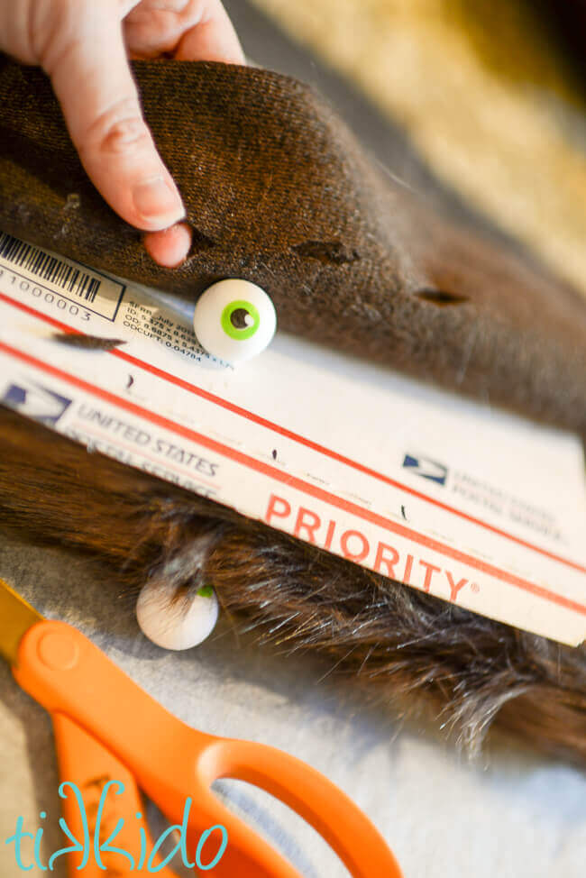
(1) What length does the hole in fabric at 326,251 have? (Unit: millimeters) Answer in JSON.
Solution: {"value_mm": 21}
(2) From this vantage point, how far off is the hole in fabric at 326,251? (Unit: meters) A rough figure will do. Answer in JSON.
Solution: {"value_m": 0.24}
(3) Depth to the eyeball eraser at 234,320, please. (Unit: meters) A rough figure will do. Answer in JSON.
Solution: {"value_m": 0.24}
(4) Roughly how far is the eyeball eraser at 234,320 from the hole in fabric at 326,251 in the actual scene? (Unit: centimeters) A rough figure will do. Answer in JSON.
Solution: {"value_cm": 4}
